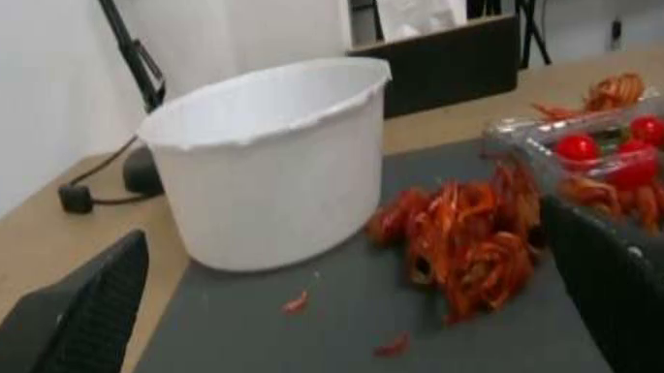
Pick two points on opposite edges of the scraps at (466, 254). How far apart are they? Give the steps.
Actual size ≈ 9.1 cm
Edges: (443, 184), (486, 310)
Apparent size = √((486 - 443)² + (310 - 184)²) = 133 px
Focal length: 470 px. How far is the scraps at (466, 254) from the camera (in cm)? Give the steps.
Distance from the camera = focal length × actual size / apparent size = 470 × 9.1 / 133 = 32.2 cm
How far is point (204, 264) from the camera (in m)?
0.40
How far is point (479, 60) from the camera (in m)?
0.65
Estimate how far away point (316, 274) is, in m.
0.37
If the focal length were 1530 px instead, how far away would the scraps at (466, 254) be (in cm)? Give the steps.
Distance from the camera = focal length × actual size / apparent size = 1530 × 9.1 / 133 = 104.7 cm
